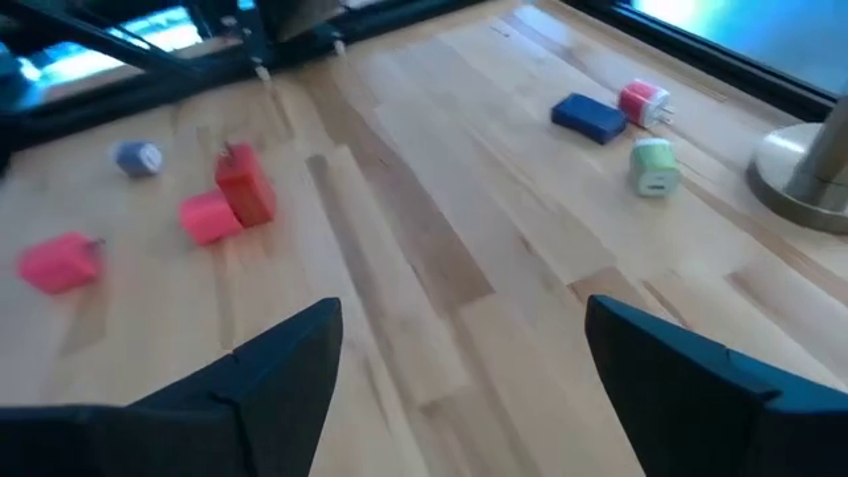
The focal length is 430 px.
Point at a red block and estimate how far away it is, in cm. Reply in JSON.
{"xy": [60, 264], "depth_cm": 33.3}
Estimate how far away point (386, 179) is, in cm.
39.2
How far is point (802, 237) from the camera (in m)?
0.293
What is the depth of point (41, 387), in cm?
29.3
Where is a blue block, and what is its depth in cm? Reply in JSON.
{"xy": [581, 114], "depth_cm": 39.3}
